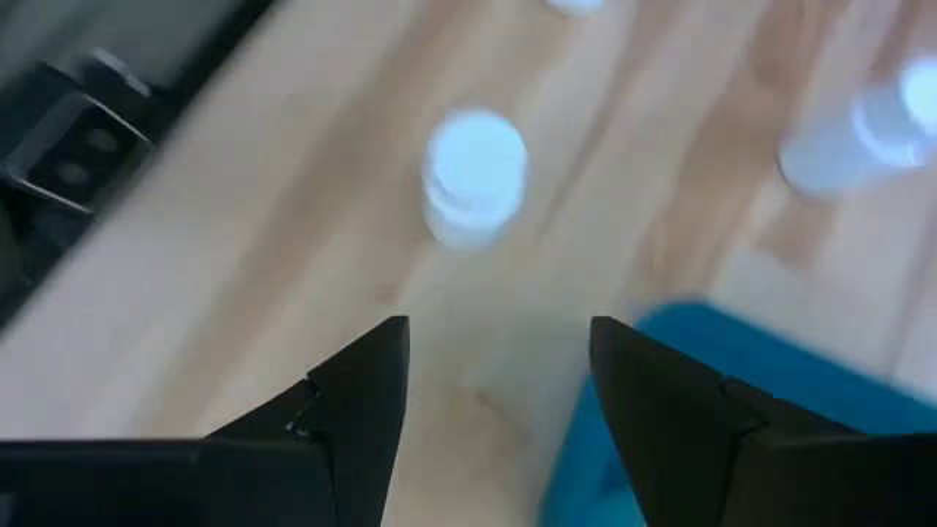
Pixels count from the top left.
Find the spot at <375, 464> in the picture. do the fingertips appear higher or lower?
In the picture, the fingertips appear higher than the spot at <375, 464>.

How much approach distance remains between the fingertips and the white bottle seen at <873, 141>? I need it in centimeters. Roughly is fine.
About 12 centimetres along the axis.

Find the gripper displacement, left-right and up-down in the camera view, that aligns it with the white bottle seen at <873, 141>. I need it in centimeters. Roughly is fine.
It needs 17 centimetres right and 3 centimetres up.

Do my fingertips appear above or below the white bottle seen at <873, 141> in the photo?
The fingertips appear below the white bottle seen at <873, 141> in the photo.

